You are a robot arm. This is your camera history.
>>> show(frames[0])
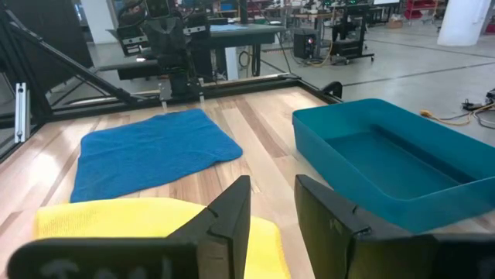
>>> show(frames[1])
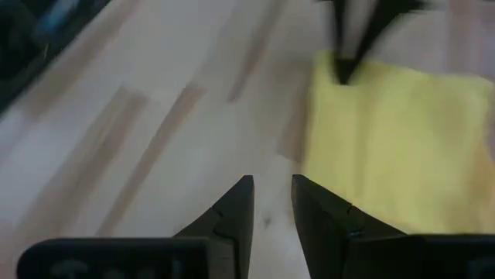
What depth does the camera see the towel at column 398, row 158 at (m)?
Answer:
0.223 meters
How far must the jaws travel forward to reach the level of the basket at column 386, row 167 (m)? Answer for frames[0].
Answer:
0.270 meters
